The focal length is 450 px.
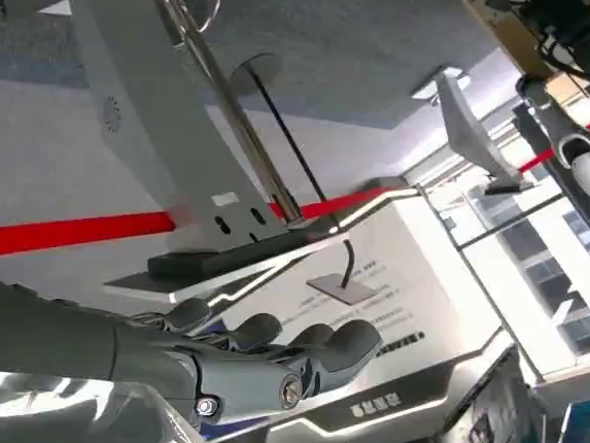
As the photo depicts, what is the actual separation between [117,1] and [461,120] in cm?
255.9

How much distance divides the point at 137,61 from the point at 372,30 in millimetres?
1497

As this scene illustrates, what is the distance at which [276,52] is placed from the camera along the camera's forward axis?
6.533 ft

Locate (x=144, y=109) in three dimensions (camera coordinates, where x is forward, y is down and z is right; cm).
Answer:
(98.9, -25.5, -34.3)

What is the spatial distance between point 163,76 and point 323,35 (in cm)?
121.0

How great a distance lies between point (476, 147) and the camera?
10.279 feet

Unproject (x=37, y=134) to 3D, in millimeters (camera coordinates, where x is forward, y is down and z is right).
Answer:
(1653, -344, -1012)

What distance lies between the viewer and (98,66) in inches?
40.92

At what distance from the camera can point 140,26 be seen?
1.090 metres

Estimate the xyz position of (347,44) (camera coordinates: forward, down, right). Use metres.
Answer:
(2.225, -0.862, 0.249)

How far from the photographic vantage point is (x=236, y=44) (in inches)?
71.74

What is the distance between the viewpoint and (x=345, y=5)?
76.67 inches

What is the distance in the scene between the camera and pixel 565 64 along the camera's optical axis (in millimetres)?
1605

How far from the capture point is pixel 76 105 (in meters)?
1.624

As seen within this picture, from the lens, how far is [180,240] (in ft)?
3.244
